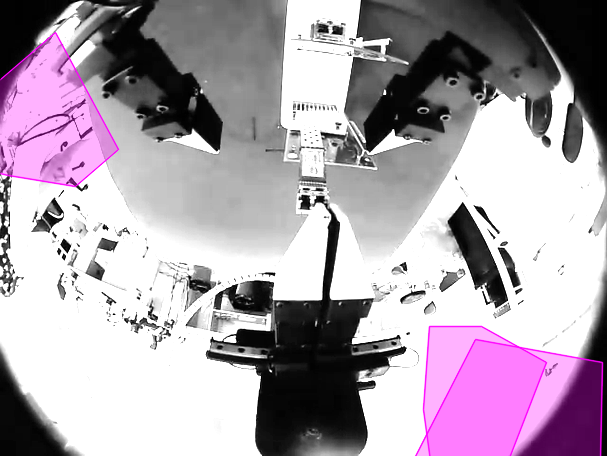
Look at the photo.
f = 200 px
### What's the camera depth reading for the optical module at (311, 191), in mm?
111 mm.

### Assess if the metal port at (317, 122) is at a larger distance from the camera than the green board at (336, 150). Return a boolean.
True

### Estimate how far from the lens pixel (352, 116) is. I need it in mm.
235 mm.

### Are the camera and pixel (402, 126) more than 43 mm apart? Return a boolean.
True

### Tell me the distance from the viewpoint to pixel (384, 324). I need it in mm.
2672 mm.

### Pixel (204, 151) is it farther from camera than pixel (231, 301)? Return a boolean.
False

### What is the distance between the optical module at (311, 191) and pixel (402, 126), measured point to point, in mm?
61 mm.

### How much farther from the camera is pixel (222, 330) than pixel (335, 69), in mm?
2066 mm.

